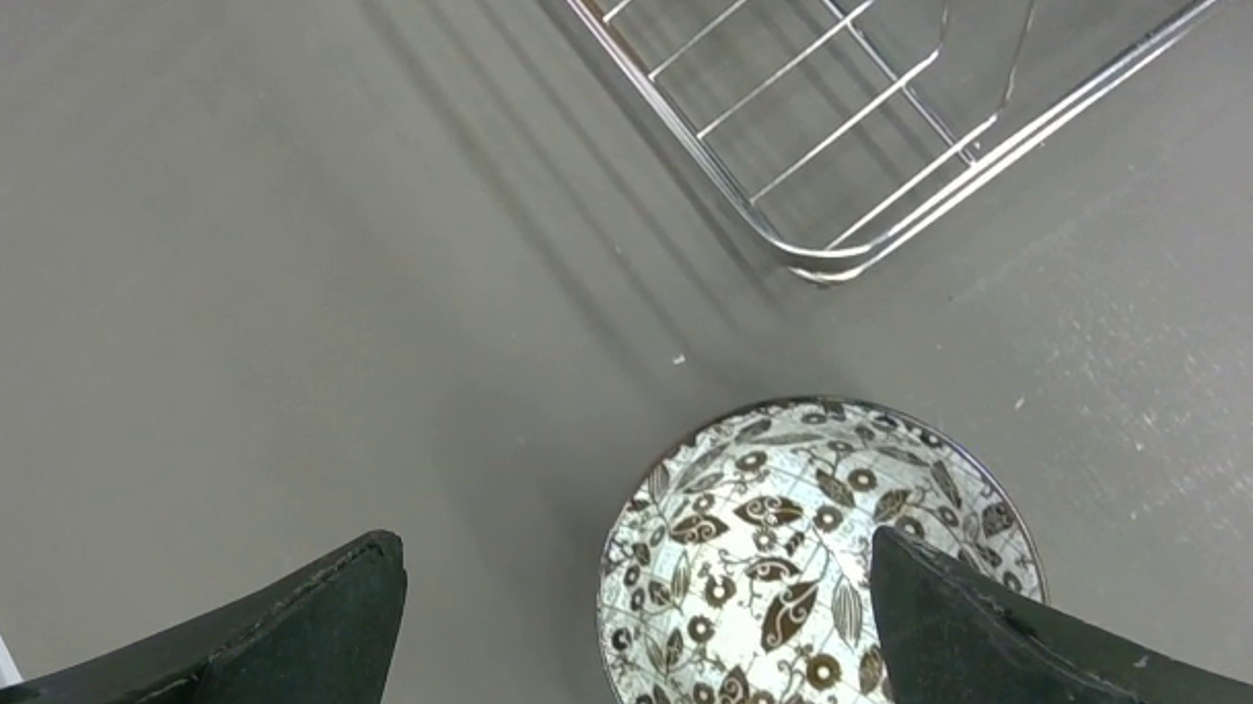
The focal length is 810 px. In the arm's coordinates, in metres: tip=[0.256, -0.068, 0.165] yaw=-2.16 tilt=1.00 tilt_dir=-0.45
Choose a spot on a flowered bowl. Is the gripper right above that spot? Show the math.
Flowered bowl: at (743, 657)
Where the gripper would land: (712, 544)
Error right in the image ≈ 0.008 m
Error up in the image ≈ -0.035 m
Image right, in the arm's axes = (cos(yaw), sin(yaw)) = (cos(-2.16), sin(-2.16)) = (-0.556, -0.831)
Image up, in the arm's axes = (-sin(yaw), cos(yaw)) = (0.831, -0.556)
Move = error right · image right + error up · image up = 0.008 · (-0.556, -0.831) + (-0.035) · (0.831, -0.556) = (-0.034, 0.013) m
Target = tip + move = (0.256, -0.068) + (-0.034, 0.013) = (0.222, -0.055) m
Distance to move = √((-0.034)² + 0.013²) = 0.036 m
Lined up (within 0.02 m)? 0.036 ≥ 0.02, so no
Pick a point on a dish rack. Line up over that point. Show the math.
Dish rack: at (848, 91)
Where the gripper would land: (712, 544)
Error right in the image ≈ 0.049 m
Error up in the image ≈ 0.165 m
Image right, in the arm's axes = (cos(yaw), sin(yaw)) = (cos(-2.16), sin(-2.16)) = (-0.556, -0.831)
Image up, in the arm's axes = (-sin(yaw), cos(yaw)) = (0.831, -0.556)
Move = error right · image right + error up · image up = 0.049 · (-0.556, -0.831) + 0.165 · (0.831, -0.556) = (0.110, -0.132) m
Target = tip + move = (0.256, -0.068) + (0.110, -0.132) = (0.366, -0.200) m
Distance to move = √(0.110² + (-0.132)²) = 0.172 m
Already lined up (within 0.02 m)? 0.172 ≥ 0.02, so no
